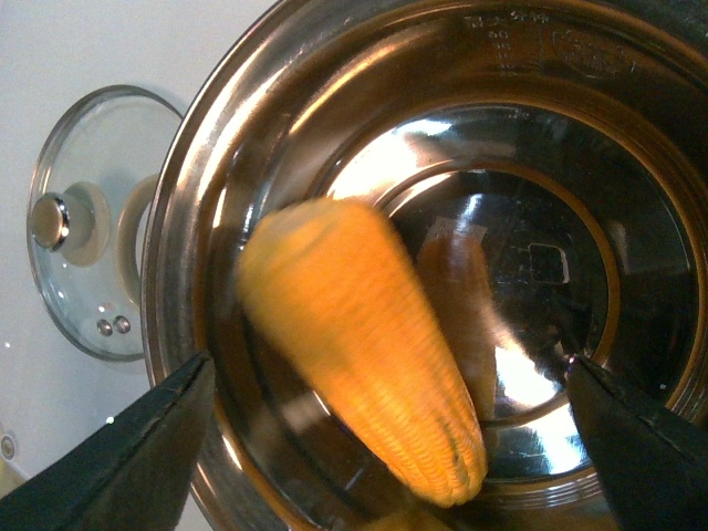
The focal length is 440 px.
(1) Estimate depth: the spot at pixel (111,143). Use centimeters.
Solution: 36.4 centimeters
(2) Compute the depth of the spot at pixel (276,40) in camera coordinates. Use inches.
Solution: 6.0 inches
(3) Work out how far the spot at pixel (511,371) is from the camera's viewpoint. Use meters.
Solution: 0.199 meters
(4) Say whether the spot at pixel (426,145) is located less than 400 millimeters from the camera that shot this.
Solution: yes
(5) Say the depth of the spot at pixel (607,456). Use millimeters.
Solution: 88 millimeters
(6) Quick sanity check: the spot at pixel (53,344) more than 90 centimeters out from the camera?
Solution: no
